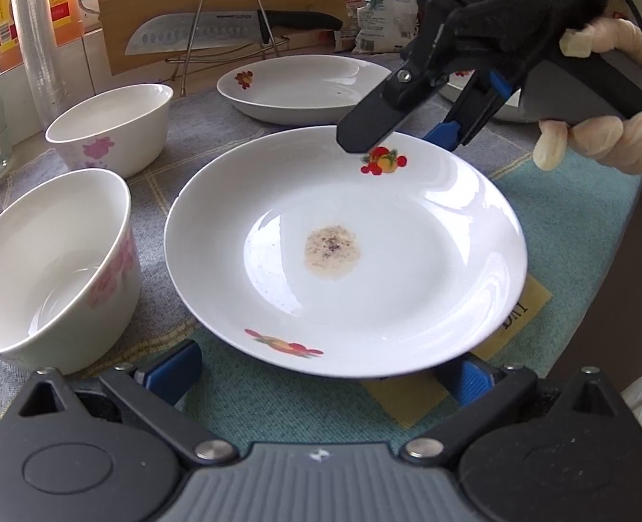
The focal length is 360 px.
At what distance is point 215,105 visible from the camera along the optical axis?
0.35m

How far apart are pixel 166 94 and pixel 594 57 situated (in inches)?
11.76

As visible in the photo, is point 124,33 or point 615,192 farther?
point 124,33

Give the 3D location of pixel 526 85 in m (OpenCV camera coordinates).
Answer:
(0.109, -0.093, 0.150)

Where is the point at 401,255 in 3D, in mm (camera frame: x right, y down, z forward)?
(43, -3, 188)

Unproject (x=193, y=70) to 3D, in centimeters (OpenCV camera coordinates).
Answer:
(-17.8, -26.5, 42.6)

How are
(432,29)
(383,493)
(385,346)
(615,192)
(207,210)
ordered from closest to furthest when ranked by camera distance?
(383,493)
(432,29)
(385,346)
(207,210)
(615,192)

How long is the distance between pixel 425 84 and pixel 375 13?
1.607ft

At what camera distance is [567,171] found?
0.27 m

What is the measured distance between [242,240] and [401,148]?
12.1cm

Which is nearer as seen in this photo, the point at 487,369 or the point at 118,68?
the point at 487,369

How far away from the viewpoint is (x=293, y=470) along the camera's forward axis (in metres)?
0.05

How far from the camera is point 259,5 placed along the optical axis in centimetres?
36.1

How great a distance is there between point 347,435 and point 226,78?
345mm

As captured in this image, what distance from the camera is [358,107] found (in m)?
0.13

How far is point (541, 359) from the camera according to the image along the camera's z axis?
146mm

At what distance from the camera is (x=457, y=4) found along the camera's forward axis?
0.291 ft

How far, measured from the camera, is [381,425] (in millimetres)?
129

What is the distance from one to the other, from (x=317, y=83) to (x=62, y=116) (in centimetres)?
27.3

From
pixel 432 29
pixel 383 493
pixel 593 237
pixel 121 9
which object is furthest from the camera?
pixel 121 9

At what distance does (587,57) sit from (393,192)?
0.15 m

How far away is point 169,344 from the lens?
0.15 metres
